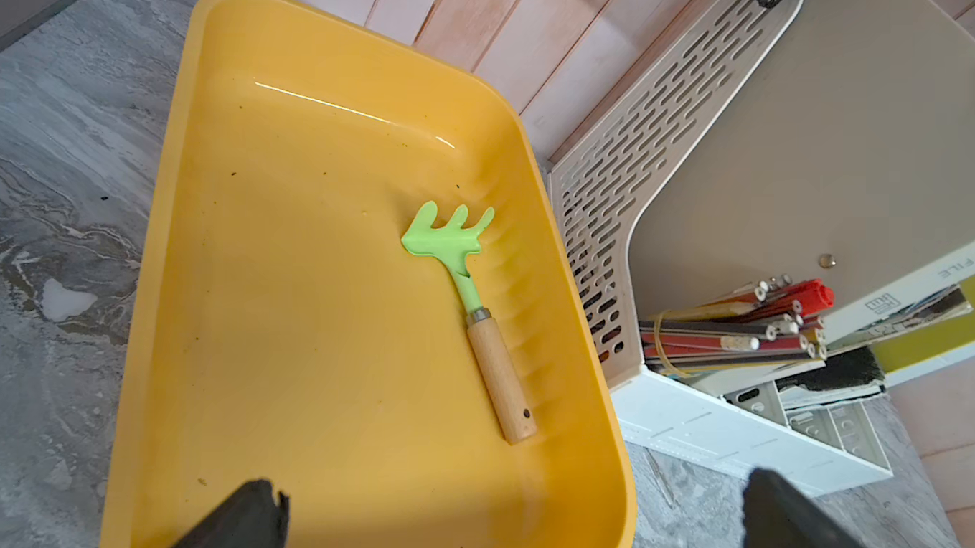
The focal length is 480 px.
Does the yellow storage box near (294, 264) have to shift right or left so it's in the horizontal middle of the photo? right
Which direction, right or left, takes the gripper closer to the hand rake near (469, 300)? left
